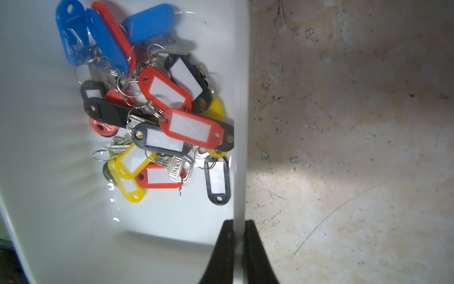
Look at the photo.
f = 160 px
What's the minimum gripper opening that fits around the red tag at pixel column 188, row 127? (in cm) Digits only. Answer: 2.1
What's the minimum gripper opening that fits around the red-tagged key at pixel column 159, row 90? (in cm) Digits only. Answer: 2.2
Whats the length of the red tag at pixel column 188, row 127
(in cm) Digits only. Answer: 4.3
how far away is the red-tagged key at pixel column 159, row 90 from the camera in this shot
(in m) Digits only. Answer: 0.121
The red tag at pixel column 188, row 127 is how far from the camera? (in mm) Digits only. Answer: 120
